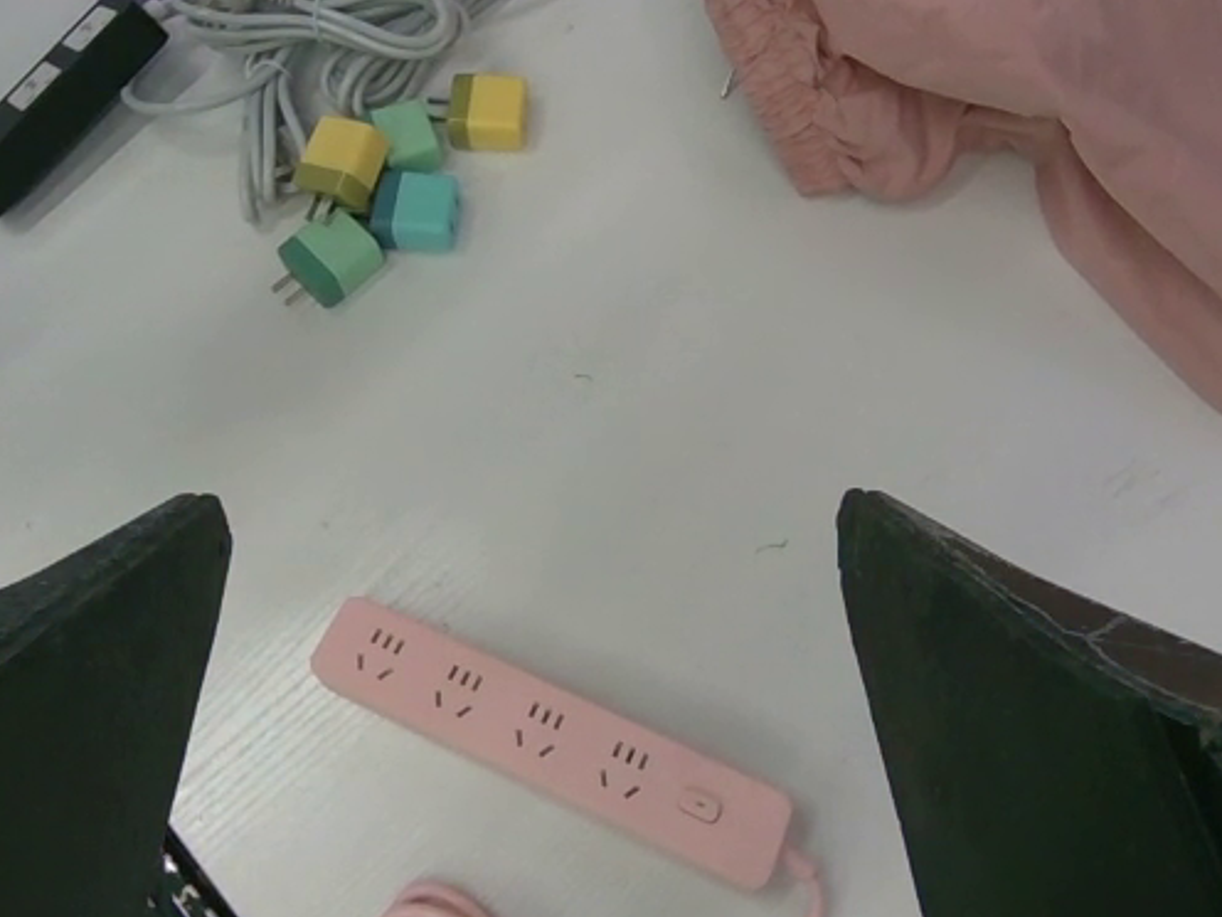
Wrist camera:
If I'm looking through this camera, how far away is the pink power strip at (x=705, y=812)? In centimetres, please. Roughly 46.5 cm from the viewpoint.
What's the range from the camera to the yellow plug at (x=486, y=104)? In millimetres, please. That's 630 mm.
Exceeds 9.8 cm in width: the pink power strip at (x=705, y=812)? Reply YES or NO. NO
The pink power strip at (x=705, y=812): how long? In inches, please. About 9.0 in.
